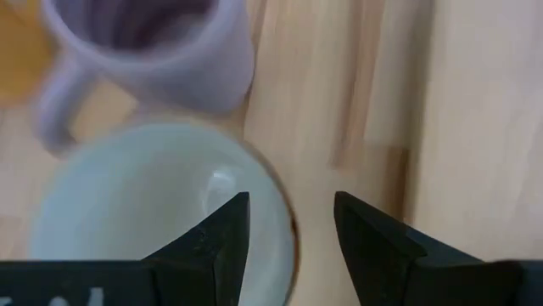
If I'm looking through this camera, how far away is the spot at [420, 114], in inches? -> 8.4 inches
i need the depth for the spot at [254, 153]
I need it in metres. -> 0.213 metres
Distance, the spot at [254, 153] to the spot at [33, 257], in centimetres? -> 18.0 centimetres
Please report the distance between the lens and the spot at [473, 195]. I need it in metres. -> 0.165 metres
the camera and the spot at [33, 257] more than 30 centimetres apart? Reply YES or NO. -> NO
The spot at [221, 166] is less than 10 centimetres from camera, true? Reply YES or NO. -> NO
